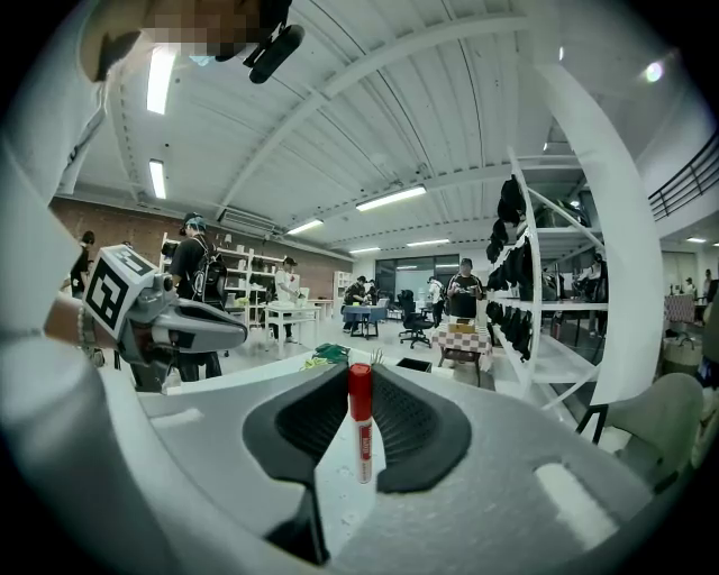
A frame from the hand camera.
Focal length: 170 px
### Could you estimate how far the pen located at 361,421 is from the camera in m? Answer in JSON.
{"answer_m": 0.10}

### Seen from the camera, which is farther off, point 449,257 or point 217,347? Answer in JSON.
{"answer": "point 449,257"}

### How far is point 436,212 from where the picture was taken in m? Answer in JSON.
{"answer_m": 3.37}

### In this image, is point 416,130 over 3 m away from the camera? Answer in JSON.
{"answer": false}

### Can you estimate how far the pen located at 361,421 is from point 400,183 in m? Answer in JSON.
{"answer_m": 2.43}

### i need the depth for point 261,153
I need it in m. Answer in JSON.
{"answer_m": 1.56}

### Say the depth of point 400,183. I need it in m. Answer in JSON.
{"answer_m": 2.02}

